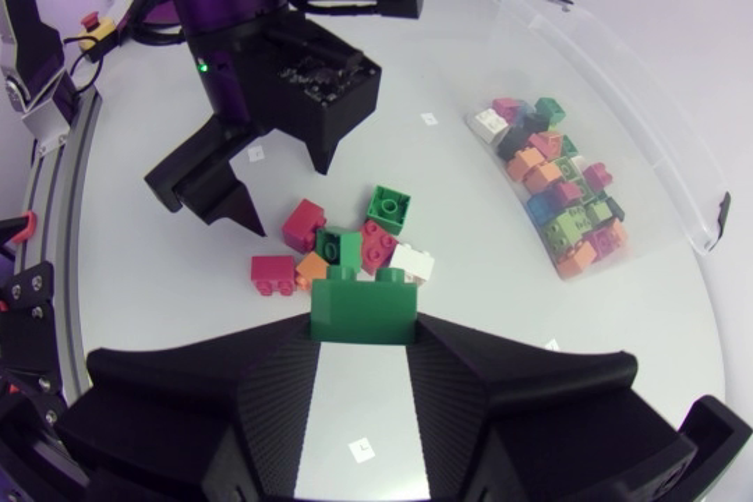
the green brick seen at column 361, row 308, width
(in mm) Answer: Just about 19 millimeters.
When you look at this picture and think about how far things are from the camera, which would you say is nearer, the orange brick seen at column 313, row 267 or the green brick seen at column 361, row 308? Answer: Closer: the green brick
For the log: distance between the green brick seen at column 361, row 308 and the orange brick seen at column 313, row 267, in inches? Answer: Around 5.4 inches, point to point.
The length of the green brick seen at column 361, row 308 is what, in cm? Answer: It's 3.1 centimeters long.
